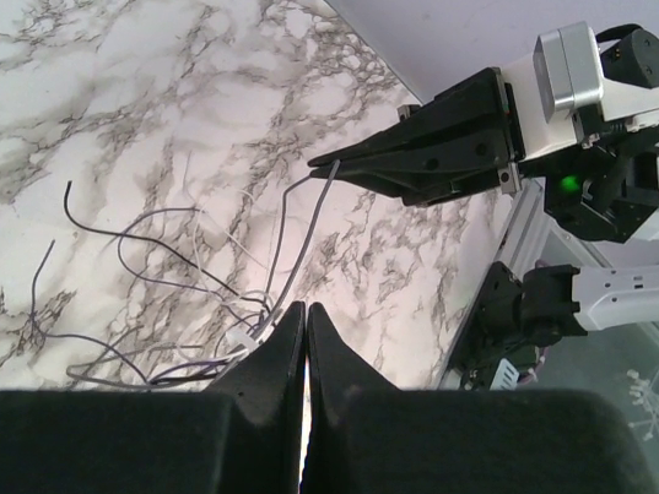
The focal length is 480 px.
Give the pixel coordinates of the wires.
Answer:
(244,343)

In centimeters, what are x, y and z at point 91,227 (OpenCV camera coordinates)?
(-23.2, -1.9, 45.9)

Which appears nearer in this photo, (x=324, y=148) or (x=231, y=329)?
(x=231, y=329)

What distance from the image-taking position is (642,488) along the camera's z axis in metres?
0.03

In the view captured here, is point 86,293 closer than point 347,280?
Yes

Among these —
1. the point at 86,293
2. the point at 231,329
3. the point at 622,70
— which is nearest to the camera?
the point at 622,70

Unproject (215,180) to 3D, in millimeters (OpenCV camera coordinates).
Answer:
(-130, -75, 544)

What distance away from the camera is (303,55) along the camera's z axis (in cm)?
67.4

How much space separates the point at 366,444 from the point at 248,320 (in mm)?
492

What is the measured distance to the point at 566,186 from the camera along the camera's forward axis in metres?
0.38

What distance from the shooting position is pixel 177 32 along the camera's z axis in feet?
1.90

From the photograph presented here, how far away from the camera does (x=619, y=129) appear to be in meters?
0.26

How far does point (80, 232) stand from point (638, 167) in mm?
487

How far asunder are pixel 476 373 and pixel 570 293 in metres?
0.17

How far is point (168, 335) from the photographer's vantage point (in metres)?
0.47

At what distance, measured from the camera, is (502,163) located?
0.29 metres

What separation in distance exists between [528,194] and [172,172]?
24.04 inches

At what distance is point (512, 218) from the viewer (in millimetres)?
803
